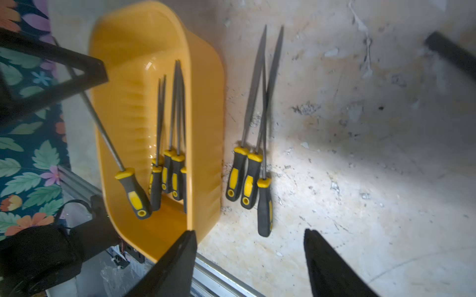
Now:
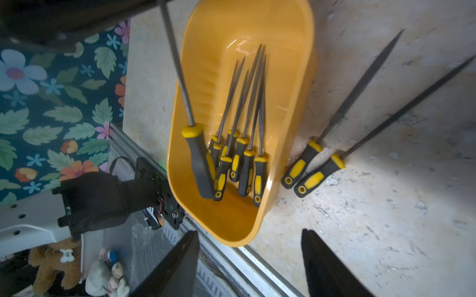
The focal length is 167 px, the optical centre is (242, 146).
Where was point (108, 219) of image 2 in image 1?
[54, 275]
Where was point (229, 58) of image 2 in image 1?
[152, 78]
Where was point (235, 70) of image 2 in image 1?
[160, 89]
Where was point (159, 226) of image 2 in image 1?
[127, 263]
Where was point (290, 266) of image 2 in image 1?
[249, 271]
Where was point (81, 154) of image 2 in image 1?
[28, 207]
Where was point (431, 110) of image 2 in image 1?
[322, 97]
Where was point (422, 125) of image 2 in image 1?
[318, 112]
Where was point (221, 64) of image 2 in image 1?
[145, 85]
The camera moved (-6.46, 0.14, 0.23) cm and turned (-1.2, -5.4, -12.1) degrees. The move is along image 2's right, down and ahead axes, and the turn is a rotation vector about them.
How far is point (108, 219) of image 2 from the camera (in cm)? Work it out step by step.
Same point in image 1: (54, 275)
Lens distortion: small, but non-square pixels can throw off triangulation
Depth ≈ 28.3 cm
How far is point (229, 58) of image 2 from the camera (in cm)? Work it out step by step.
Same point in image 1: (152, 78)
Lens distortion: small, but non-square pixels can throw off triangulation
Depth ≈ 24.0 cm
